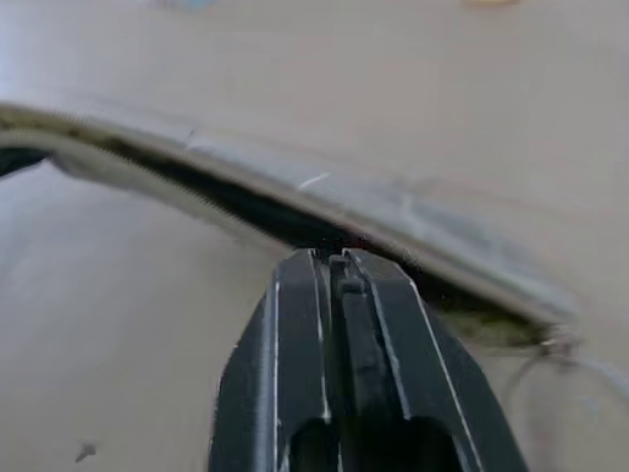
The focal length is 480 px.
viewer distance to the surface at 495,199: 29.1 centimeters.
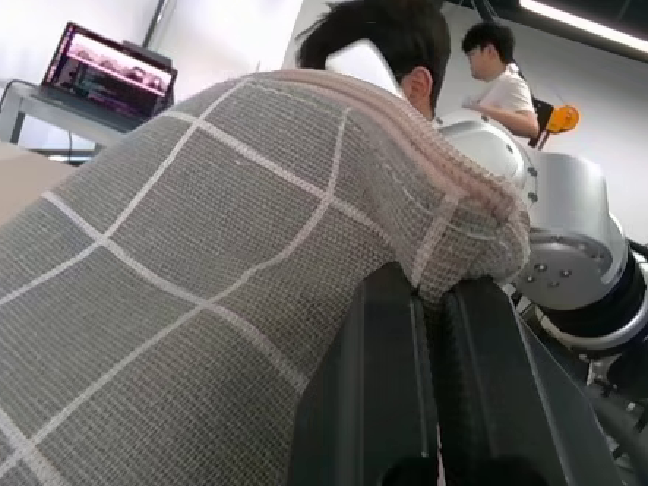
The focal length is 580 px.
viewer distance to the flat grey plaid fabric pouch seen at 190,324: 10.0 centimeters.
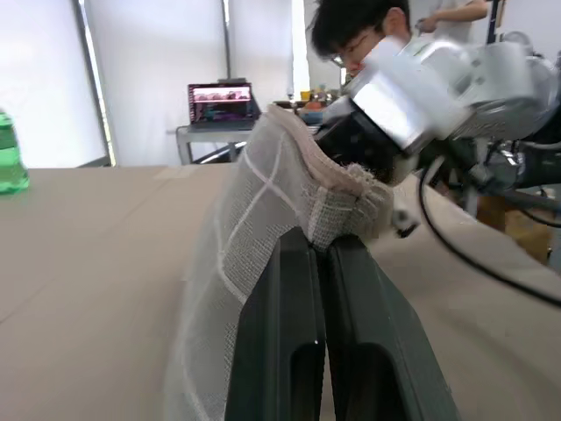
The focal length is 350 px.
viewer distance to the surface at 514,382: 16.9 centimeters.
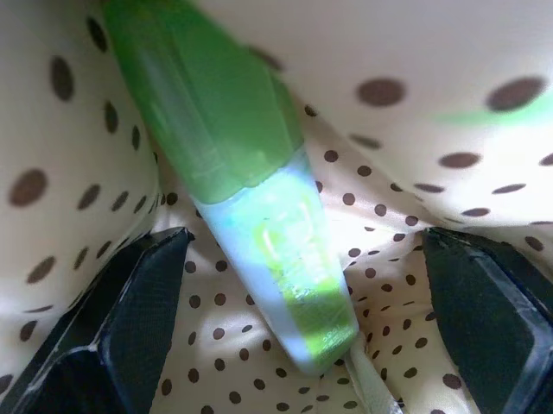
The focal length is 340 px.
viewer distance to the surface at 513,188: 5.9 centimeters.
